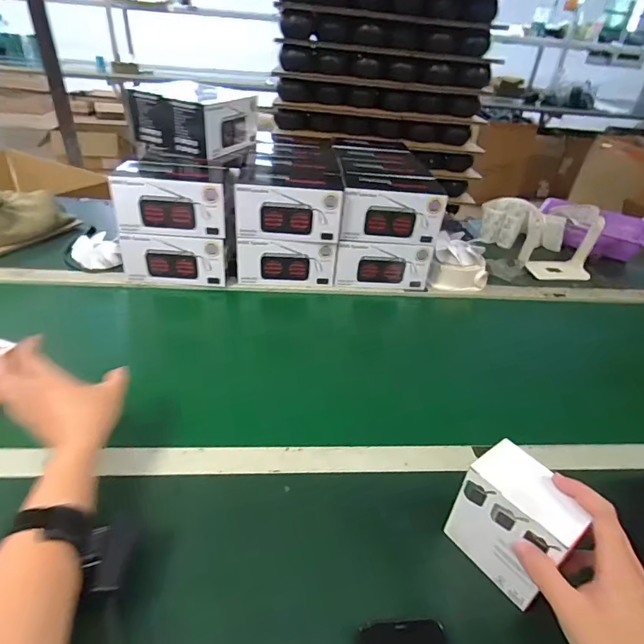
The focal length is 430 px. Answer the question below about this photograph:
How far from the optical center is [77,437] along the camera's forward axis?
0.441 metres

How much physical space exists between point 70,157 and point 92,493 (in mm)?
2378

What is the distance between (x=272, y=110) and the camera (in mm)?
1549

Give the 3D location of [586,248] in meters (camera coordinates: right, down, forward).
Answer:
(0.603, -0.167, 0.976)

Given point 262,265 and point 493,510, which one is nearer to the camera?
point 493,510

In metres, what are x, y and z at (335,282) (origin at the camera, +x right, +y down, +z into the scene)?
(0.026, -0.079, 0.866)

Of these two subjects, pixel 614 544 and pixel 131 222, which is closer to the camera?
pixel 614 544

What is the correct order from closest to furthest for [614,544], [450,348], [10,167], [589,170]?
1. [614,544]
2. [450,348]
3. [10,167]
4. [589,170]

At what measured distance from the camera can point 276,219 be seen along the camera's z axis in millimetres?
786

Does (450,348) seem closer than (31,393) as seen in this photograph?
No

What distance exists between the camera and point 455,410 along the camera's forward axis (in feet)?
3.547

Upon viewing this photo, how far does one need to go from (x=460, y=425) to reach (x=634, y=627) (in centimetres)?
77.1

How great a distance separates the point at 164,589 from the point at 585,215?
1.207 m

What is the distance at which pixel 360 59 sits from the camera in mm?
1439

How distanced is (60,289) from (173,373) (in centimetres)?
26.2

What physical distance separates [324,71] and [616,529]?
155.1 centimetres

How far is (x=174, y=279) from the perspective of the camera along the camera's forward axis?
2.723ft

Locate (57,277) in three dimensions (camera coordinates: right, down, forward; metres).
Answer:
(-0.503, -0.084, 0.815)

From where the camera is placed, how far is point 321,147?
1064 mm

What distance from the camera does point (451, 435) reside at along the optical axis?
1095 millimetres

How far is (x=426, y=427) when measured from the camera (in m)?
1.117

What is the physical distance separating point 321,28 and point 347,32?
11.6cm

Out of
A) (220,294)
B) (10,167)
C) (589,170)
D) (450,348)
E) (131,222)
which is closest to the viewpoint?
(131,222)
